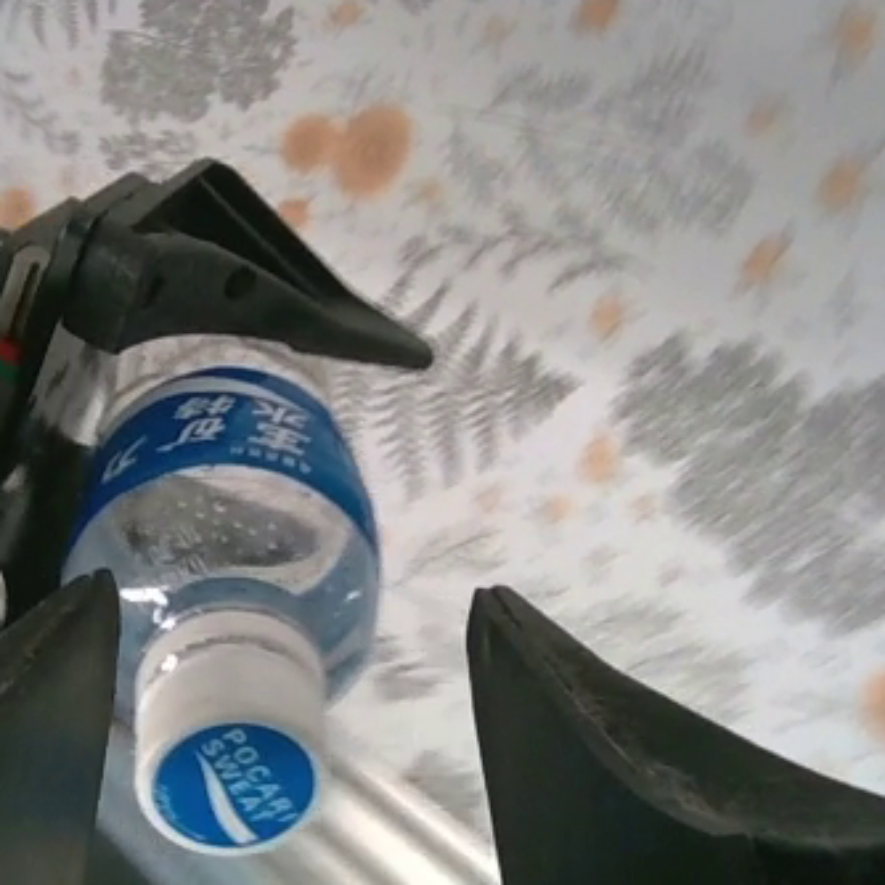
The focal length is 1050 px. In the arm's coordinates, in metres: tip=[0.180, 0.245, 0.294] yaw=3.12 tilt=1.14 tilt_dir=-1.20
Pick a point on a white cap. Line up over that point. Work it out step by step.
White cap: pixel (231, 684)
Spot straight below the gripper: (816, 608)
Offset right in the image ≈ -0.013 m
Offset up in the image ≈ -0.012 m
Image right, in the arm's axes = (cos(yaw), sin(yaw)) = (cos(3.12), sin(3.12)) = (-1.000, 0.022)
Image up, in the arm's axes = (-sin(yaw), cos(yaw)) = (-0.022, -1.000)
Move = offset right * image right + offset up * image up = -0.013 * (-1.000, 0.022) + (-0.012) * (-0.022, -1.000) = (0.013, 0.012) m
Target = tip + move = (0.180, 0.245) + (0.013, 0.012) = (0.193, 0.257) m
Distance to move = sqrt(0.013^2 + 0.012^2) = 0.018 m
Lined up to begin with (within 0.02 m)? 0.018 < 0.02, so yes
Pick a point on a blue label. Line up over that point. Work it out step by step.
Blue label: pixel (237, 782)
Spot straight below the gripper: (816, 608)
Offset right in the image ≈ -0.013 m
Offset up in the image ≈ -0.027 m
Image right, in the arm's axes = (cos(yaw), sin(yaw)) = (cos(3.12), sin(3.12)) = (-1.000, 0.022)
Image up, in the arm's axes = (-sin(yaw), cos(yaw)) = (-0.022, -1.000)
Move = offset right * image right + offset up * image up = -0.013 * (-1.000, 0.022) + (-0.027) * (-0.022, -1.000) = (0.014, 0.027) m
Target = tip + move = (0.180, 0.245) + (0.014, 0.027) = (0.194, 0.272) m
Distance to move = sqrt(0.014^2 + 0.027^2) = 0.030 m
Lined up to begin with (within 0.02 m)? 0.030 >= 0.02, so no
